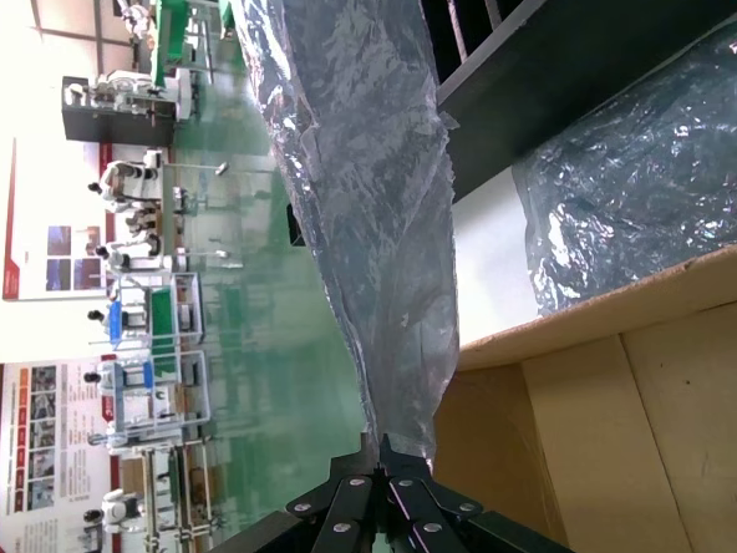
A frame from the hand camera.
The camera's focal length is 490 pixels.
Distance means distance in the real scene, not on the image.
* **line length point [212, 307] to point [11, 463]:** 3232 millimeters
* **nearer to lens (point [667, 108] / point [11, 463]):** point [667, 108]
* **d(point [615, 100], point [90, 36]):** 8155 millimeters
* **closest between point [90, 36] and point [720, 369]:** point [720, 369]
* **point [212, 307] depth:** 5788 millimeters
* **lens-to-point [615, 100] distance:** 412 millimeters
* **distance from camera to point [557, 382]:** 477 millimeters
